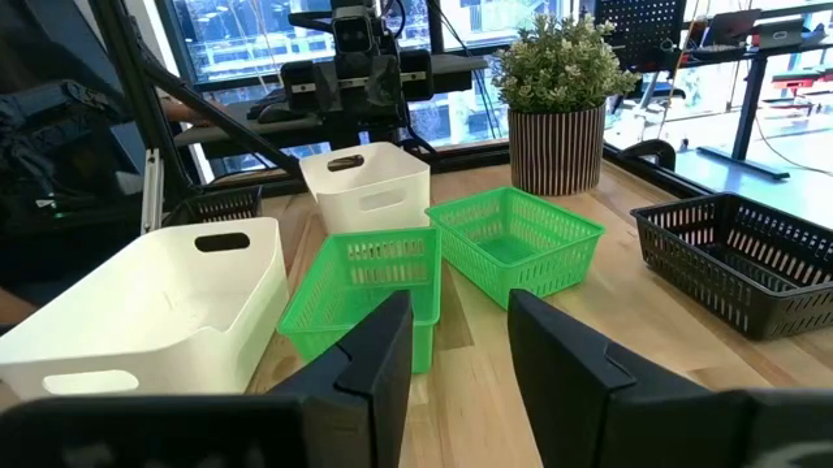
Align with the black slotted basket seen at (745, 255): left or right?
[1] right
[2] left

[1]

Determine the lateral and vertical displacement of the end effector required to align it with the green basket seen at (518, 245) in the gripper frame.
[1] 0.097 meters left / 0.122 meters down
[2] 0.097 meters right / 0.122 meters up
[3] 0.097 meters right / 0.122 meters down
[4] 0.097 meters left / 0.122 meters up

[3]

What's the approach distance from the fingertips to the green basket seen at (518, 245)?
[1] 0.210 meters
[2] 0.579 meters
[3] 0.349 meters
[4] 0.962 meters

[3]

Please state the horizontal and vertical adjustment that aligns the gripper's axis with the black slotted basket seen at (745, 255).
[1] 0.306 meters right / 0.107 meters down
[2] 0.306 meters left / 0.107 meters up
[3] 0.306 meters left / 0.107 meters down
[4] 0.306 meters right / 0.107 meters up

[1]

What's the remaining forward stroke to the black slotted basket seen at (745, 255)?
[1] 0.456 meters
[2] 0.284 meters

[2]

